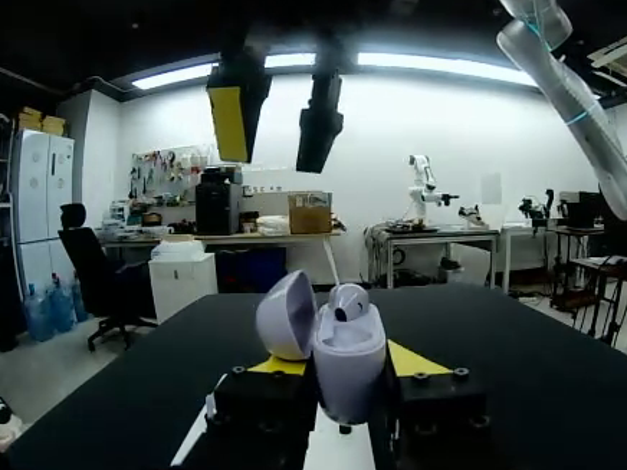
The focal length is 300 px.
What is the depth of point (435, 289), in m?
0.690
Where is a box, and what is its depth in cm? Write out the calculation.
Pixel: (309, 206)
Opposite edges: (310, 191), (310, 233)
Apparent size = 233 - 191 = 42 px
Actual size: about 34.5 cm
Distance = focal length * actual size / apparent size = 300 * 34.5 / 42 = 246.4 cm
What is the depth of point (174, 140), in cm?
294.4
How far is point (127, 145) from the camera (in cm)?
290.3
